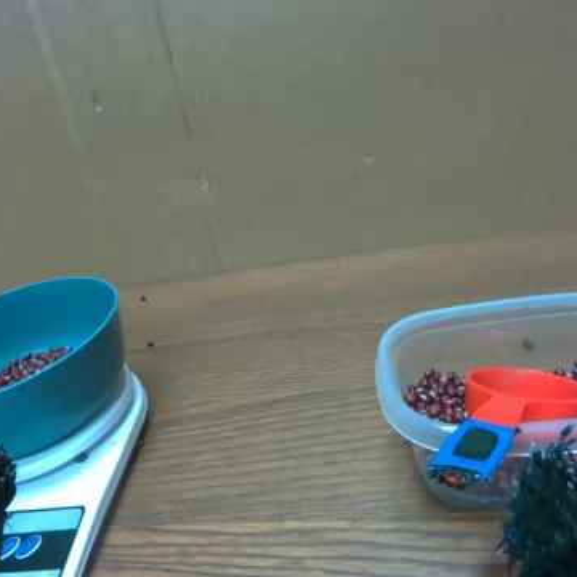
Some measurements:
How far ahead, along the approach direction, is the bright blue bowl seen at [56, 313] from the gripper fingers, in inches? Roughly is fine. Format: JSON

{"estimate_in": 13}

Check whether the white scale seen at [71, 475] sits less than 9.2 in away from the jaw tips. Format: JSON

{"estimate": false}

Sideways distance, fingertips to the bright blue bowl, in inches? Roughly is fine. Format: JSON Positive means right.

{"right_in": -7}

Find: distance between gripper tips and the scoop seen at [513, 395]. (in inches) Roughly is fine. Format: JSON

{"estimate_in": 9}

